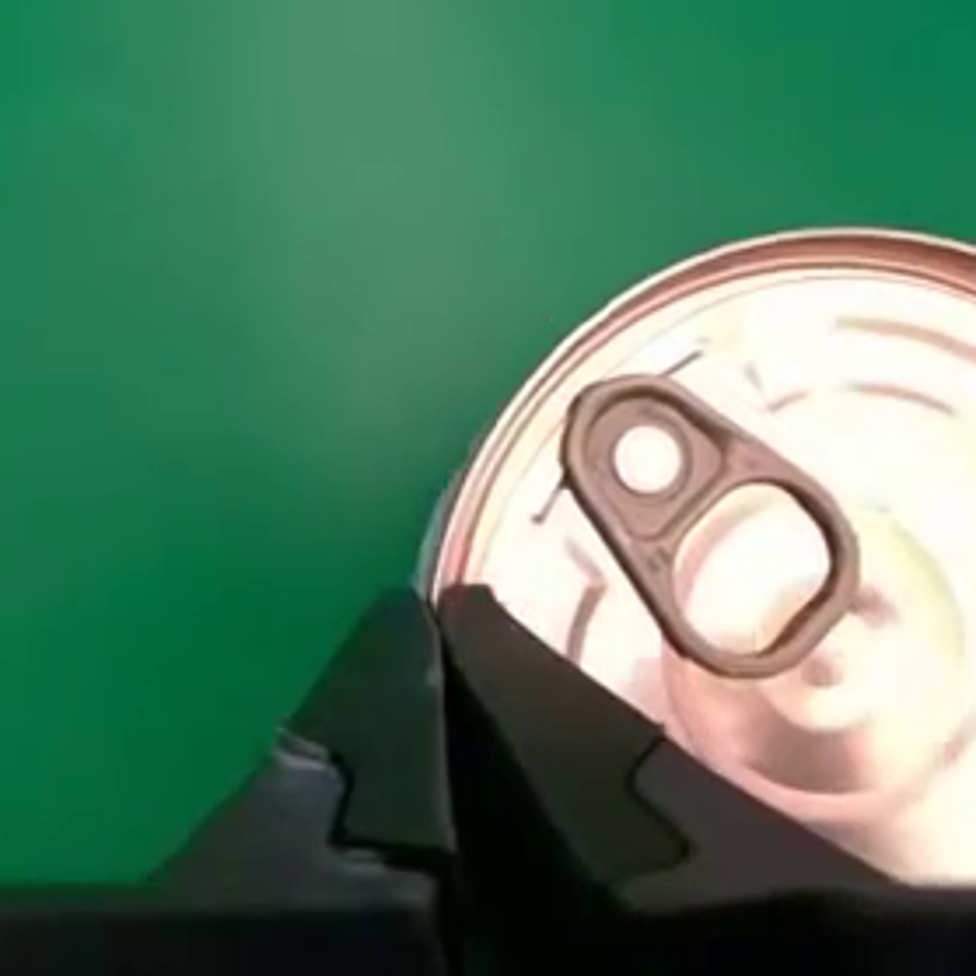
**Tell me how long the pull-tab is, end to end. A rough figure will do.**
36 millimetres

